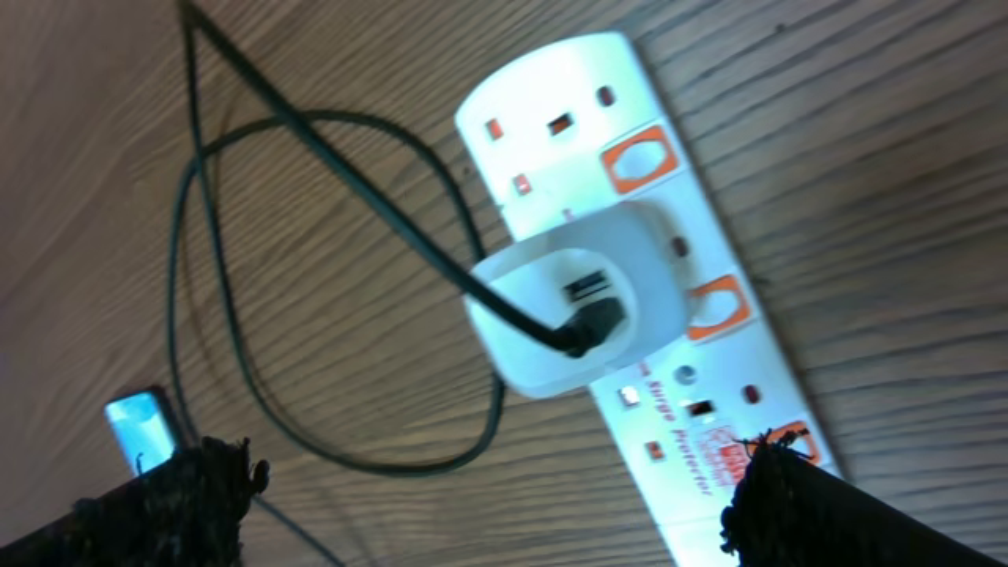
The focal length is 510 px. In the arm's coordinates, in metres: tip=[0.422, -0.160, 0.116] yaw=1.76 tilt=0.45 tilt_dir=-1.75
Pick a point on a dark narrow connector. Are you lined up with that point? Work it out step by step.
Dark narrow connector: pixel (596, 317)
Spot straight below the gripper: (587, 348)
Offset right in the picture ≈ 0.005 m
Offset up in the picture ≈ 0.013 m
Picture right, in the arm's axes = (cos(yaw), sin(yaw)) = (cos(1.76), sin(1.76)) = (-0.188, 0.982)
Picture up, in the arm's axes = (-sin(yaw), cos(yaw)) = (-0.982, -0.188)
Move = offset right · picture right + offset up · picture up = 0.005 · (-0.188, 0.982) + 0.013 · (-0.982, -0.188) = (-0.014, 0.002) m
Goal = tip + move = (0.422, -0.160) + (-0.014, 0.002) = (0.408, -0.158) m
Length of the move = √((-0.014)² + 0.002²) = 0.014 m
Lined up (within 0.02 m)? 0.014 < 0.02, so yes
